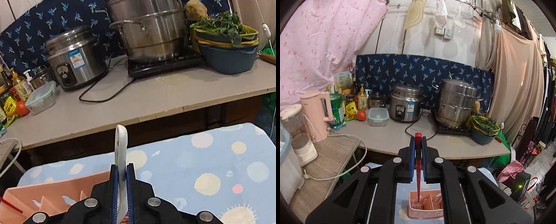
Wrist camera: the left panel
estimated depth of the blue spotted cloth at <216, 184> = 247 millimeters.
the blue spotted cloth at <216, 184>–the basket at <57, 201> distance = 254 millimeters.
lens-to-surface at <22, 108> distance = 664 millimeters.
lens-to-basket at <57, 201> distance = 180 millimeters.
